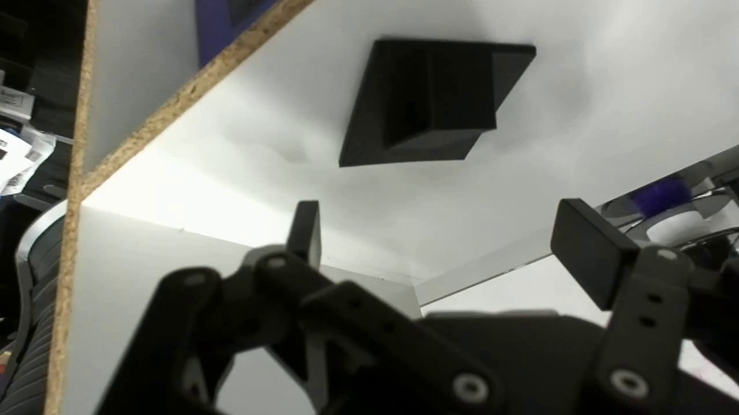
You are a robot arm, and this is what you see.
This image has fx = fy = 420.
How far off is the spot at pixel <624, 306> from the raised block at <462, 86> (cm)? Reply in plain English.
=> ~9.2 cm
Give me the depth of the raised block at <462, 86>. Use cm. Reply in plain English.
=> The depth is 15.2 cm.
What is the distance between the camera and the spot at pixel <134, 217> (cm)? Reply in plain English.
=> Approximately 20.7 cm.
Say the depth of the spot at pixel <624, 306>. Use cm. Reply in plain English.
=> About 8.9 cm from the camera.
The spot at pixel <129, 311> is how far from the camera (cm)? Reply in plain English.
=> Roughly 18.3 cm.
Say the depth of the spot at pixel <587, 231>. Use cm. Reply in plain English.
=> Maybe 14.3 cm.
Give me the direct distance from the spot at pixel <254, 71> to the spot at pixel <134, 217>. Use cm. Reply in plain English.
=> Around 11.2 cm, point to point.
